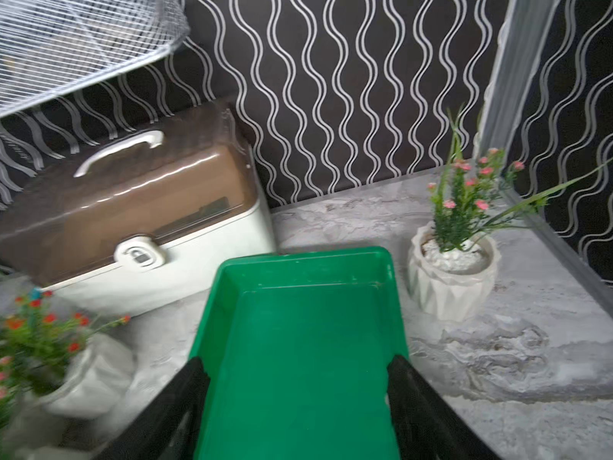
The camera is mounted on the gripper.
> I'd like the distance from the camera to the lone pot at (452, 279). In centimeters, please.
Roughly 27.3 centimeters from the viewpoint.
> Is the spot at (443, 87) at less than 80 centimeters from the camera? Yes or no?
yes
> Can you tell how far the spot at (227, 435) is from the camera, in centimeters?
Estimated at 29.6 centimeters.
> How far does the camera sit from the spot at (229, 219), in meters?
Approximately 0.338 meters.
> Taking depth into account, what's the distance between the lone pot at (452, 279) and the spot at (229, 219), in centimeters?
Approximately 27.0 centimeters.
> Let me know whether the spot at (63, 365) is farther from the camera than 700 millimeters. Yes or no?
no
